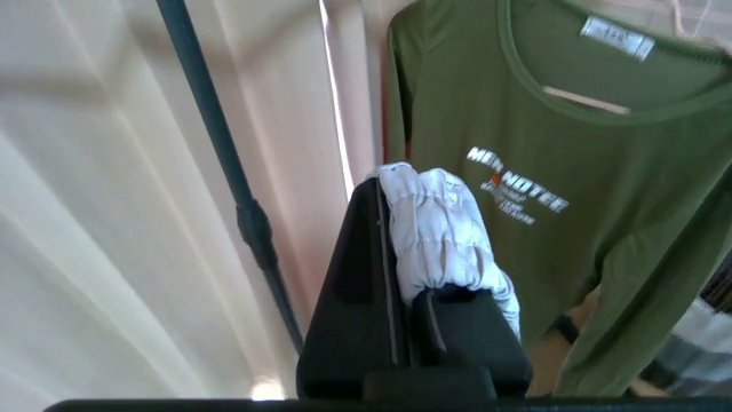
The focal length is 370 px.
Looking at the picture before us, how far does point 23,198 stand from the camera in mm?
489

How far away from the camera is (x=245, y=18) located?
1.542 feet

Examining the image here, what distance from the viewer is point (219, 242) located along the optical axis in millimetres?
650

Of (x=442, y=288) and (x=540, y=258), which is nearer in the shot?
(x=442, y=288)

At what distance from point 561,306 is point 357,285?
0.56 meters

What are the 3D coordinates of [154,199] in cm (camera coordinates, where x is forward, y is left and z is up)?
(59.0, 32.6, 0.9)

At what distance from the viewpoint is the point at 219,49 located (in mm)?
494

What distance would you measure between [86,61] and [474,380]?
55.4 centimetres

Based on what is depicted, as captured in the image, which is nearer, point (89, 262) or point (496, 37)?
point (496, 37)

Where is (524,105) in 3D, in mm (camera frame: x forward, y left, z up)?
(426, -188, 114)

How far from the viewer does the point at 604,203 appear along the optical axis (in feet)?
1.36

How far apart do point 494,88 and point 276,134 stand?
0.33 metres

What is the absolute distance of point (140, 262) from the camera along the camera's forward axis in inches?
24.16

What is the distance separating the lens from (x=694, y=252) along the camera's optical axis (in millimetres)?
376

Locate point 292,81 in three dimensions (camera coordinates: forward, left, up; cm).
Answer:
(51.7, 9.5, 17.1)

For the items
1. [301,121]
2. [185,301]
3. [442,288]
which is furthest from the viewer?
[185,301]

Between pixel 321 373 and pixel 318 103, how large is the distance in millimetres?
495

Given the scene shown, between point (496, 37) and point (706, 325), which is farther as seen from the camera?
point (706, 325)

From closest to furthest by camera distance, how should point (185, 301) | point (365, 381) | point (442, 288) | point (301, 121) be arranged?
point (365, 381) < point (442, 288) < point (301, 121) < point (185, 301)

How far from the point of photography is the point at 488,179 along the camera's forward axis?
522 mm

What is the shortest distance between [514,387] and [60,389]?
965 mm

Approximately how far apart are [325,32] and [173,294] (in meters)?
0.54

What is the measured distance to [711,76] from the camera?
1.004ft
